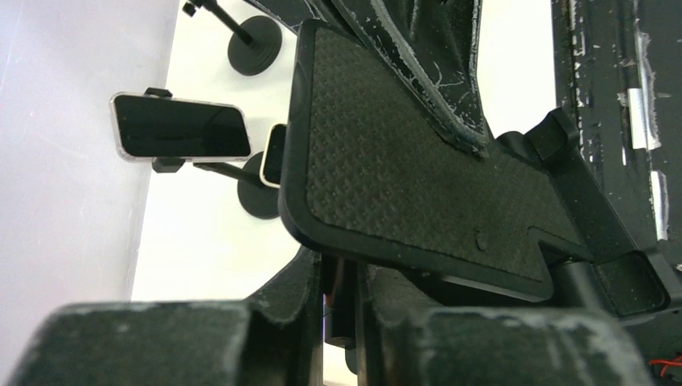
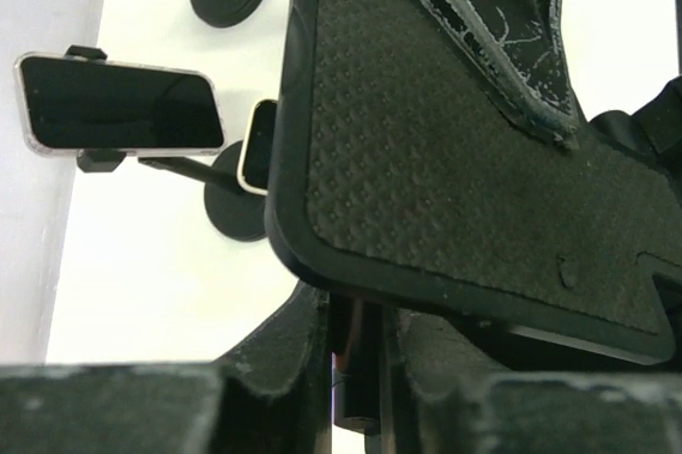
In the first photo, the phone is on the left.
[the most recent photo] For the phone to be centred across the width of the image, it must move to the right.
